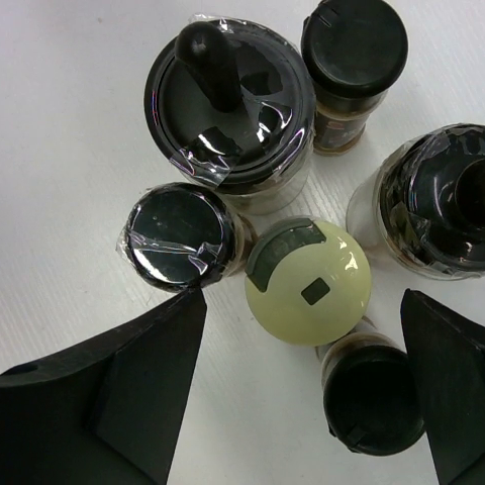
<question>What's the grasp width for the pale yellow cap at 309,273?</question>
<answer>0.044 meters</answer>
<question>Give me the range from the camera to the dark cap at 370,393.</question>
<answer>0.141 meters</answer>
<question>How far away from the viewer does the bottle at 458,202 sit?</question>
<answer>0.133 meters</answer>
